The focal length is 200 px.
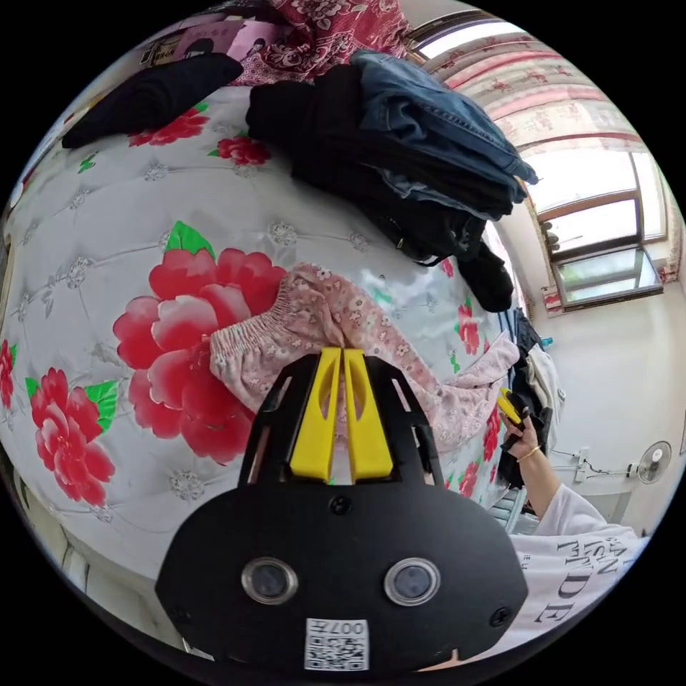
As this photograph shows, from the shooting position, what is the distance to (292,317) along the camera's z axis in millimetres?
171

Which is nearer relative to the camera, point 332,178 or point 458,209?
point 332,178

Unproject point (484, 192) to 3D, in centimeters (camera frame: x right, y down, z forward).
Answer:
(19.4, -20.9, 19.0)

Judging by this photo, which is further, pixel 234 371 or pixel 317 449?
pixel 234 371

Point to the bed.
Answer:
(107, 235)

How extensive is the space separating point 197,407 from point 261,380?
0.060 metres

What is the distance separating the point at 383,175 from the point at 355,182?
35 mm

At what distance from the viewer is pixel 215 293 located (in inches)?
6.03

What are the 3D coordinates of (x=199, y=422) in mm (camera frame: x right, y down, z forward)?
(-118, 64, 133)

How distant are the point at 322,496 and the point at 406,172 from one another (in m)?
0.280

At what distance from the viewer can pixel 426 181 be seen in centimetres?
18.5

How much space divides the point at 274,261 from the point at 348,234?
0.116 meters

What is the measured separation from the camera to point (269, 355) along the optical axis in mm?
160

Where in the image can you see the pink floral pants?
(373, 334)

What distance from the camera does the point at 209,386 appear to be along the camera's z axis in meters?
0.142

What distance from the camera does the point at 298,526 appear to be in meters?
0.039

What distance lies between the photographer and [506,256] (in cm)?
110.6

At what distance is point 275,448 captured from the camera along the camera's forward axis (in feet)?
0.210

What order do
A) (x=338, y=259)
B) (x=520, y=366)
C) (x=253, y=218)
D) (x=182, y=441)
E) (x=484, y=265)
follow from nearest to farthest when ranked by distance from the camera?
(x=182, y=441) < (x=253, y=218) < (x=338, y=259) < (x=484, y=265) < (x=520, y=366)
